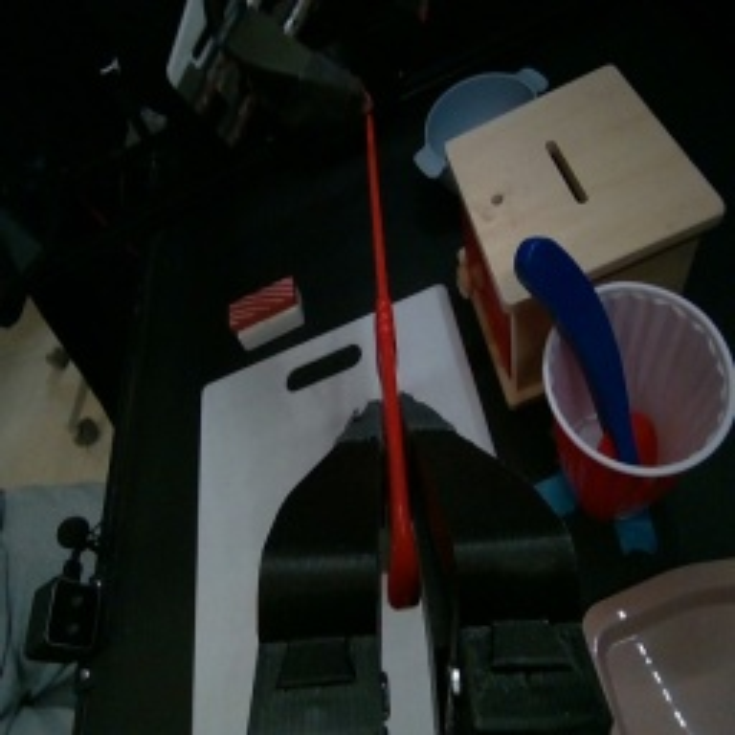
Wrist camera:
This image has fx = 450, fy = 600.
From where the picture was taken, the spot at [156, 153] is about seventy-two centimetres away.
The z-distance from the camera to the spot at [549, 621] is seven centimetres.
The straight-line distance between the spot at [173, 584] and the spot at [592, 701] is forty centimetres.
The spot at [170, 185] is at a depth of sixty-seven centimetres.
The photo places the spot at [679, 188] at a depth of thirty centimetres.
